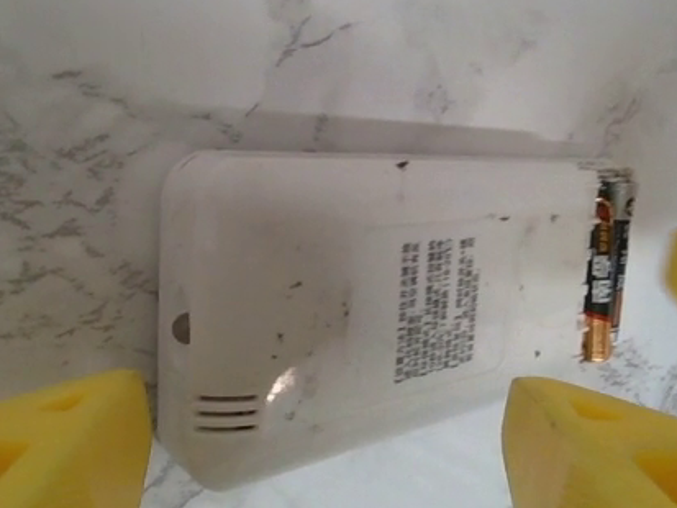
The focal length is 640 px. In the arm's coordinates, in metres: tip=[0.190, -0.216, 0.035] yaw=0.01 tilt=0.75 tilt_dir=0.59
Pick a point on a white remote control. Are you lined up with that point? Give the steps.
White remote control: pixel (358, 310)
Going straight down, the gripper lands at: (298, 389)
Error right in the image: about 0.011 m
Error up in the image: about 0.011 m
Image right, in the arm's axes = (cos(yaw), sin(yaw)) = (cos(0.01), sin(0.01)) = (1.000, 0.010)
Image up, in the arm's axes = (-sin(yaw), cos(yaw)) = (-0.010, 1.000)
Move = error right * image right + error up * image up = 0.011 * (1.000, 0.010) + 0.011 * (-0.010, 1.000) = (0.011, 0.011) m
New position = tip + move = (0.190, -0.216) + (0.011, 0.011) = (0.201, -0.205) m
Distance to move = sqrt(0.011^2 + 0.011^2) = 0.016 m
Lined up (within 0.02 m)? 0.016 < 0.02, so yes
